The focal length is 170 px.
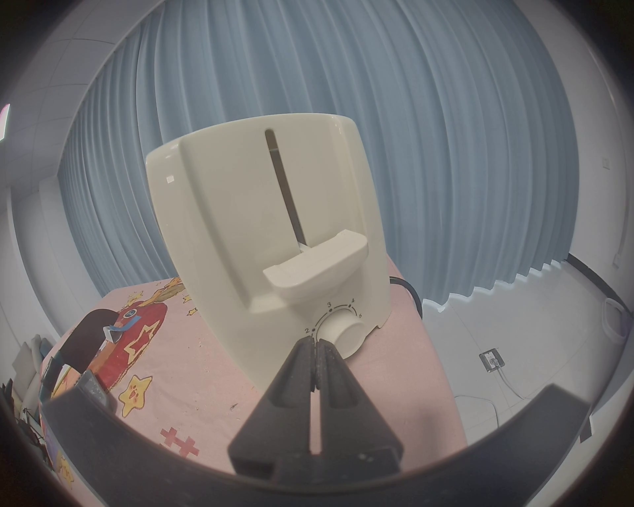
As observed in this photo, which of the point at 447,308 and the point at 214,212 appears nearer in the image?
the point at 214,212

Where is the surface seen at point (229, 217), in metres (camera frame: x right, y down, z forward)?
(-0.037, -0.015, 0.067)

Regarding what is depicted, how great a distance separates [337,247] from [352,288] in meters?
0.035

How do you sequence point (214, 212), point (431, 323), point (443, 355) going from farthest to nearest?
1. point (431, 323)
2. point (443, 355)
3. point (214, 212)

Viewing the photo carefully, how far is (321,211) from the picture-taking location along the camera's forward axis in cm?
9.0

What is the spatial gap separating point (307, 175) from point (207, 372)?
0.187 meters

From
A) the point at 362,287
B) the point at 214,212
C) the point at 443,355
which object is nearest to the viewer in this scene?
the point at 214,212

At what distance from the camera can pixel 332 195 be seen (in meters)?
0.091

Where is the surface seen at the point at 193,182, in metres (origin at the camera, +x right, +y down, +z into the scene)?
(-0.049, -0.028, 0.056)

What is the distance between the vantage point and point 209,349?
0.151 meters

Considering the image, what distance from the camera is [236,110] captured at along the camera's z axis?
603 mm

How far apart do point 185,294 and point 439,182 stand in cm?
103.5

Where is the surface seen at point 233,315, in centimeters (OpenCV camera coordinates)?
(-3.9, 3.0, 7.3)

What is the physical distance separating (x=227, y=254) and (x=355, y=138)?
0.094 m

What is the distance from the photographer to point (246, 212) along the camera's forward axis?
0.070 metres

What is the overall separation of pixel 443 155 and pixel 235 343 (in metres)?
0.974

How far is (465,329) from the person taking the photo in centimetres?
75.3

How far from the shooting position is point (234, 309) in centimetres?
7.3

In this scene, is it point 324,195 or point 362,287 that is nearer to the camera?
point 324,195

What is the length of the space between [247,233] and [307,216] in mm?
31

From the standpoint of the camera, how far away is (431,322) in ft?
2.889

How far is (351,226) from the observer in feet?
0.327

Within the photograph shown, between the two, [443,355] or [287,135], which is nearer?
[287,135]
